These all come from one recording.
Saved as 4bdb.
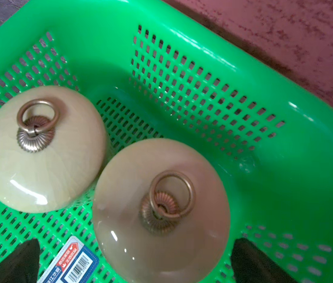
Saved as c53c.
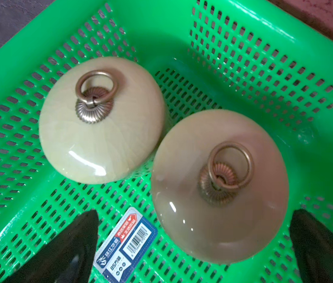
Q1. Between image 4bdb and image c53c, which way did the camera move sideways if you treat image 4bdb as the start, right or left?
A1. left

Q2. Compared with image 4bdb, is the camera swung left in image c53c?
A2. yes

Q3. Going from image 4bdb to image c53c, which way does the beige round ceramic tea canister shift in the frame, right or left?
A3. right

